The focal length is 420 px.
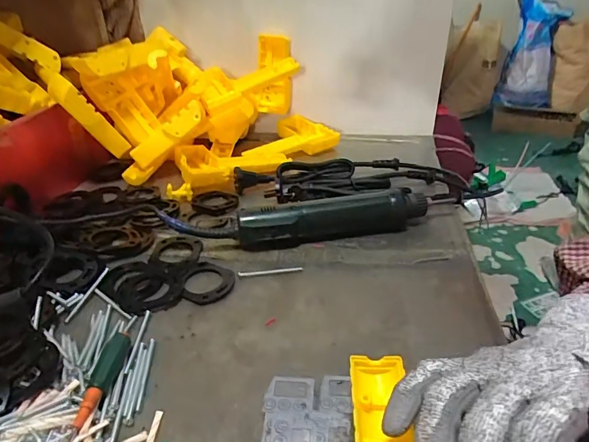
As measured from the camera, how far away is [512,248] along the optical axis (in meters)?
1.65

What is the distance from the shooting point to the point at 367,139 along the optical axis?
2.301 ft

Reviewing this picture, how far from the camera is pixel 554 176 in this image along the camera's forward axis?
6.501 feet

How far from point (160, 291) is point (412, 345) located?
0.22 meters

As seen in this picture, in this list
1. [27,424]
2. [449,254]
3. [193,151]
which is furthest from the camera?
[193,151]

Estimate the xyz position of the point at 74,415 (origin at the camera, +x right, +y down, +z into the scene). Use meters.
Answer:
(-0.145, 0.128, 0.277)

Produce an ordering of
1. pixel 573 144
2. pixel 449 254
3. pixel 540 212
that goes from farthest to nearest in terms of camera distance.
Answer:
pixel 573 144
pixel 540 212
pixel 449 254

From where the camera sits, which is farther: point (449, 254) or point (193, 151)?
point (193, 151)

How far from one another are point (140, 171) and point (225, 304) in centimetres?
29.5

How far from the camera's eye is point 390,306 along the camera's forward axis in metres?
0.36

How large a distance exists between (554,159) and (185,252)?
2212 millimetres

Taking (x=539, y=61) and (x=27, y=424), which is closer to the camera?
(x=27, y=424)

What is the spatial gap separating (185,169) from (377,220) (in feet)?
0.86

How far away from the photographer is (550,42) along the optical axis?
2305 mm

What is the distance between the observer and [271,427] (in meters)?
0.27

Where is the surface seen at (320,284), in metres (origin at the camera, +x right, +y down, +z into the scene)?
(0.025, 0.059, 0.393)

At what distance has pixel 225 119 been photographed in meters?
0.60

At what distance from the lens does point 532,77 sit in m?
2.47

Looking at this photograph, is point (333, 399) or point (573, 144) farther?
point (573, 144)

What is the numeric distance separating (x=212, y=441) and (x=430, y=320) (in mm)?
194

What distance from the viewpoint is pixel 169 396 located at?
301 millimetres

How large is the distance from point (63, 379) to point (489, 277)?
148.6 centimetres

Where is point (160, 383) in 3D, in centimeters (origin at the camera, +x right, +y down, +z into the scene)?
(-9.9, 12.0, 30.8)
